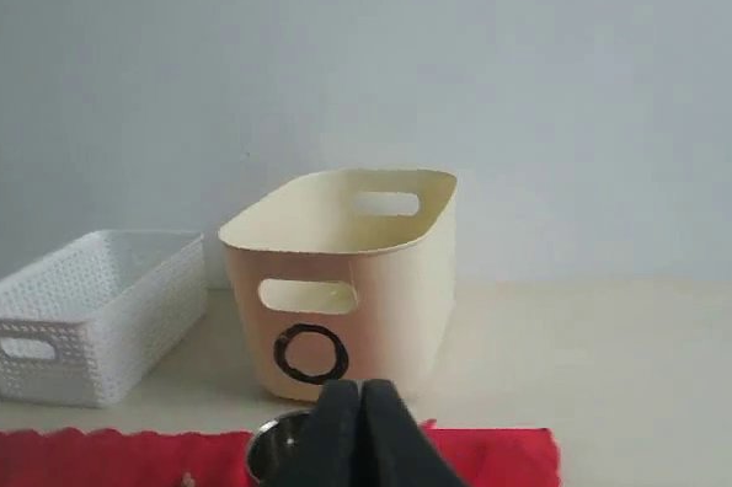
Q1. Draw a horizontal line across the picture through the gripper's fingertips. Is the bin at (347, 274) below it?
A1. No.

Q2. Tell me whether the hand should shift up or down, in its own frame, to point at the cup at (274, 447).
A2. Down.

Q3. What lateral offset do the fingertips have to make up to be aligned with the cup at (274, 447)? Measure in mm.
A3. Left 47 mm.

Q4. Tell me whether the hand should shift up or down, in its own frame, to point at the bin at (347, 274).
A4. Down.

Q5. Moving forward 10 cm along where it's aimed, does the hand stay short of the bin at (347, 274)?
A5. Yes.

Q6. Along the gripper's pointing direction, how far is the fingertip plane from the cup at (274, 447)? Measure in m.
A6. Approx. 0.19 m.

